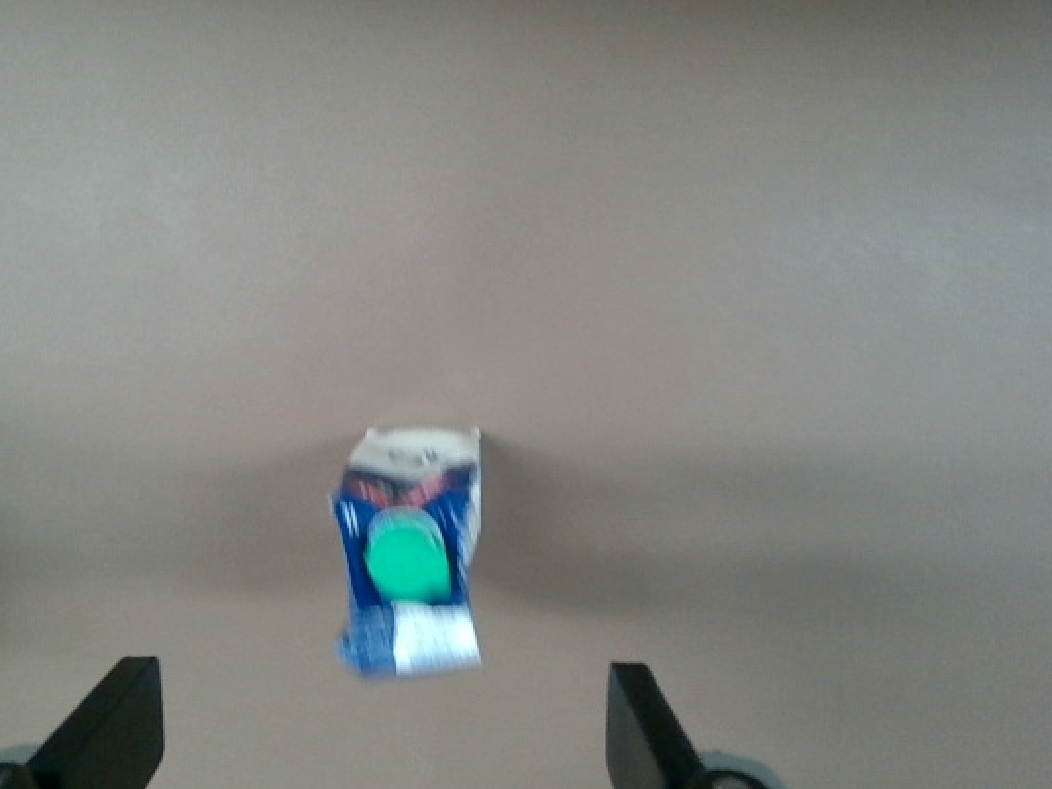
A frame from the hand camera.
Prompt: teleop here, will the green cap fit between the pads at 0.02 m open?
a) Yes
b) No
Response: b

